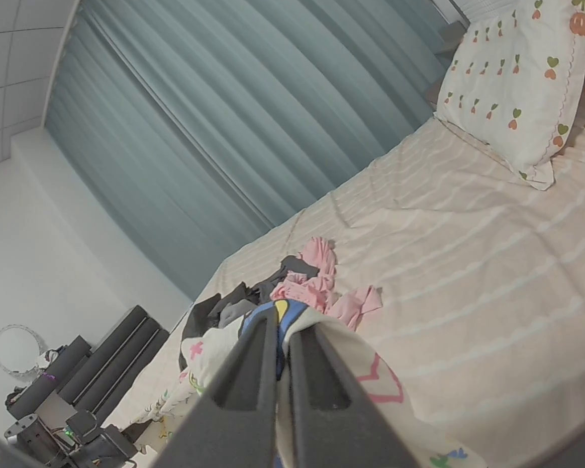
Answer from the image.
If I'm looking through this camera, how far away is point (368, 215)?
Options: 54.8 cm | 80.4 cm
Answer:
80.4 cm
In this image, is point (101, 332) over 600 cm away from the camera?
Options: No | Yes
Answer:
No
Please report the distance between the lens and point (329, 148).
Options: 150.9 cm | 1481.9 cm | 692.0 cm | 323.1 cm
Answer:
150.9 cm
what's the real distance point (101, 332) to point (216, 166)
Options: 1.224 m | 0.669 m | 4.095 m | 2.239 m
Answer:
2.239 m
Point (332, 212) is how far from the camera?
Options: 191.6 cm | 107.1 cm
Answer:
107.1 cm
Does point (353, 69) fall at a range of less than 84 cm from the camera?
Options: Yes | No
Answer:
No
